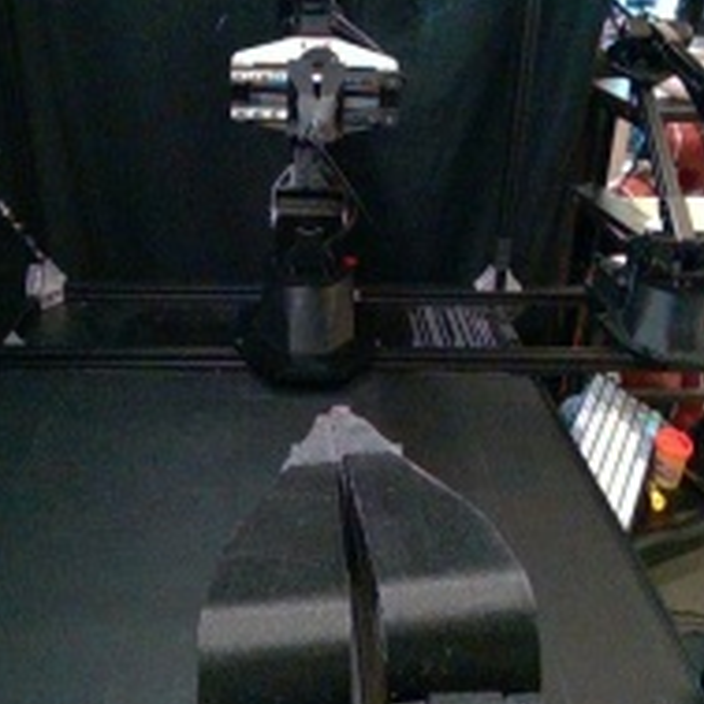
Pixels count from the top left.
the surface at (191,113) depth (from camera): 982 mm
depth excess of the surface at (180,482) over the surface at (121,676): 169 mm
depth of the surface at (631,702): 466 mm
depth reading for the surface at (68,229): 1010 mm
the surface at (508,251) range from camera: 1038 mm
